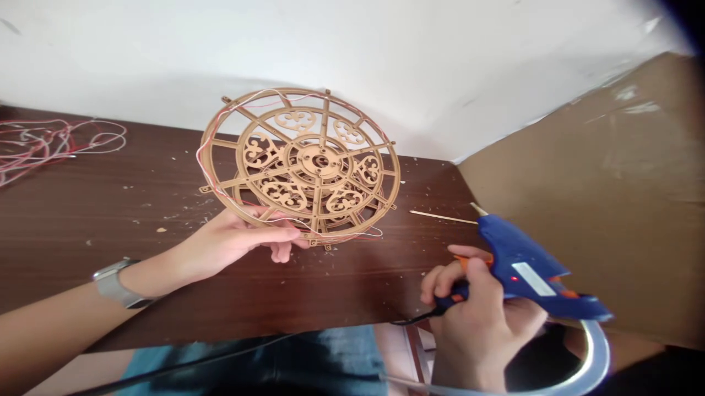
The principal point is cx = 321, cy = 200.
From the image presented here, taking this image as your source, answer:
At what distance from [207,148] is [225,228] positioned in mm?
113

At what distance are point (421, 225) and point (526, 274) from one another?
188 millimetres

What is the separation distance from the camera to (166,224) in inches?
9.54

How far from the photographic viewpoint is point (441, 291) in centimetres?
17.6

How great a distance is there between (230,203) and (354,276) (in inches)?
8.36

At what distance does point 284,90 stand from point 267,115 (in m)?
0.050

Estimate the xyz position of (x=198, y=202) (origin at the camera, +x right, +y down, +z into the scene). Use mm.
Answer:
(-183, 4, 264)

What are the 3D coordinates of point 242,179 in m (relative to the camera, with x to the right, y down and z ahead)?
(-0.088, -0.031, 0.197)

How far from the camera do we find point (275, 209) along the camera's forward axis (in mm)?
201

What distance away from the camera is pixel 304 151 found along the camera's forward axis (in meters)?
0.225

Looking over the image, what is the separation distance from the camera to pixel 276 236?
0.182m

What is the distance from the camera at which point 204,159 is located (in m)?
0.186

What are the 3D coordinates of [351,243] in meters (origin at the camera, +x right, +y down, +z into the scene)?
(0.046, 0.090, 0.277)

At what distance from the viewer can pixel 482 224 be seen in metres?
0.175

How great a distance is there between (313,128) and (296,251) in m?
0.225

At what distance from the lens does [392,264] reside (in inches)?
10.87

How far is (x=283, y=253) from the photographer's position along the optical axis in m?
0.196

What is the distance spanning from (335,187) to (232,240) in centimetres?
14.1
